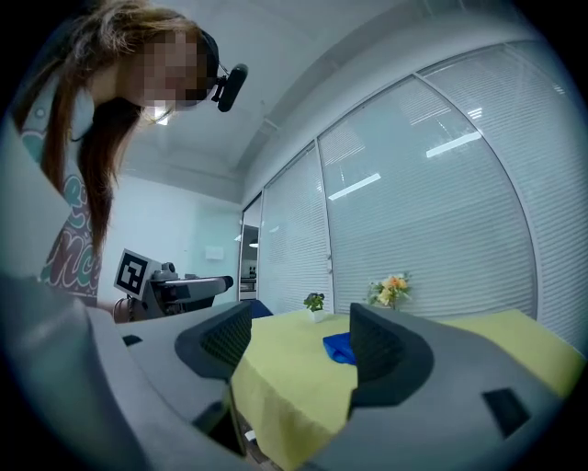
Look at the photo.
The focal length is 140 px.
For the blue towel at 339,347 and the spot at pixel 391,143, whose distance to the camera is larger?
The spot at pixel 391,143
Judging from the image, how far is the blue towel at 339,347 from the spot at pixel 391,143? No need to be exact.
About 43 inches
When you look at this picture and think about how far things are from the camera, which would you say is nearer, the spot at pixel 346,336 or the spot at pixel 243,222?
The spot at pixel 346,336
Looking at this photo, what's the depth of the spot at pixel 272,115? No need to be exact.
About 72 inches
What distance is the spot at pixel 313,253 from the camera at? No need to be exact.
About 41 inches
Of the two, the spot at pixel 408,229 and the spot at pixel 371,281, which one is farther back?
The spot at pixel 371,281
